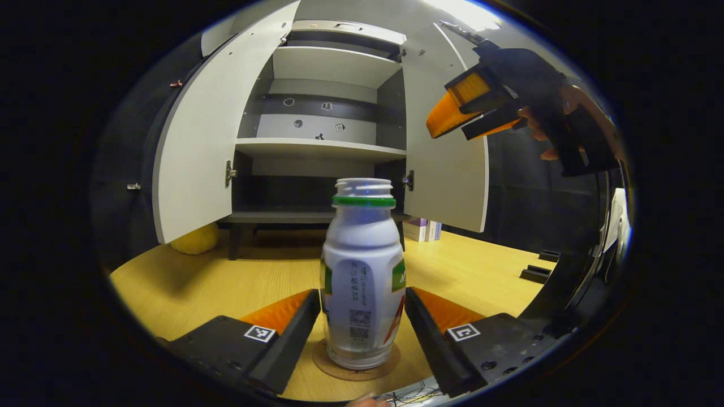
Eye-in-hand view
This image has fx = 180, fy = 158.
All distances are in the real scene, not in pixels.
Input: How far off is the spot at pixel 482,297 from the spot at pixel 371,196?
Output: About 343 millimetres
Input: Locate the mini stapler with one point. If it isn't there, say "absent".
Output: absent
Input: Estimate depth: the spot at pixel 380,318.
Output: About 91 millimetres
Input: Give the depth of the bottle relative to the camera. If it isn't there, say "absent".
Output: About 90 millimetres
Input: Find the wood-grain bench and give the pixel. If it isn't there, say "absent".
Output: 237,282
